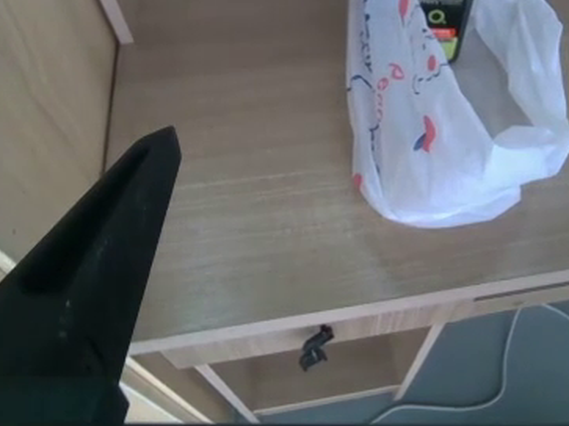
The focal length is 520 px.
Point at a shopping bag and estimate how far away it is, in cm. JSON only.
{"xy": [455, 122], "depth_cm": 34.3}
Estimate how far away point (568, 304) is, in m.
1.147
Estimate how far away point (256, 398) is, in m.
0.895
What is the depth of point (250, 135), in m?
0.494
